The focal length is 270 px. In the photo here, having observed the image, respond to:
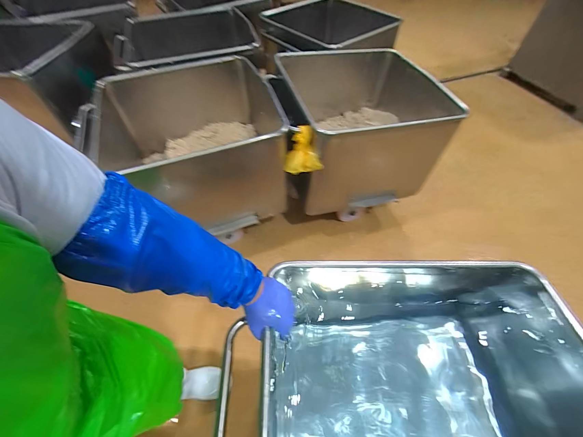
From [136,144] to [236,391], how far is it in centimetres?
125.2

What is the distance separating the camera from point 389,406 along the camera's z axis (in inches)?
27.03

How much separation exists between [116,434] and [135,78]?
1.291 metres

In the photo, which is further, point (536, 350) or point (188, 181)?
point (188, 181)

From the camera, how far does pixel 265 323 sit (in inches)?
21.19

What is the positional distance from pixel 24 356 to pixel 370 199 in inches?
49.53

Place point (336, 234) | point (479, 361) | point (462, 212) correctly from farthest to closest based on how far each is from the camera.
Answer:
point (462, 212), point (336, 234), point (479, 361)

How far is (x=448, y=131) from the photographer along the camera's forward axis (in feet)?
3.635

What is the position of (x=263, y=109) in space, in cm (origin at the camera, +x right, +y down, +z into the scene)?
(-14.1, -55.8, 137.1)

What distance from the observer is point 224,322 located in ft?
3.983

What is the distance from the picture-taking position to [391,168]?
1.196m

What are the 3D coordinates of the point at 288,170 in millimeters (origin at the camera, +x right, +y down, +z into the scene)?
(-10, -189, 1065)

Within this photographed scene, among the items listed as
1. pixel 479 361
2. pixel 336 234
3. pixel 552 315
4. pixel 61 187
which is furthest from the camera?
pixel 336 234

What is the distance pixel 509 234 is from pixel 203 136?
1841 mm

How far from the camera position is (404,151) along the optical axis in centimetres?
113.9

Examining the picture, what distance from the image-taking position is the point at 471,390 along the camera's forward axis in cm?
69.5

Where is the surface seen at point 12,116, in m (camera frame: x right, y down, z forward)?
(-0.231, -0.084, 0.221)

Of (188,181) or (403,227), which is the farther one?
(403,227)

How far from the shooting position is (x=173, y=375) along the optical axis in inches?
25.97

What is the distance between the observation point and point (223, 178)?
112.7 centimetres

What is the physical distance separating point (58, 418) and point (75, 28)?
6.668 feet

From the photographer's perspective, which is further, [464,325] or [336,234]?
[336,234]

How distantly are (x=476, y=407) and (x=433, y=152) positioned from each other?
92.8 cm
